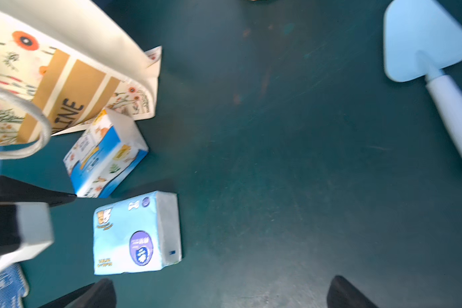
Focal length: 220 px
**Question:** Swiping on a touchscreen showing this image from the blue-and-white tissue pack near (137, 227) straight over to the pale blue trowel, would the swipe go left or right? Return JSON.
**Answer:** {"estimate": "right"}

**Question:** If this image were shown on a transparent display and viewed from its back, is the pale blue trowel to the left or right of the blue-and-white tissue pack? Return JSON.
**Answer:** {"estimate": "left"}

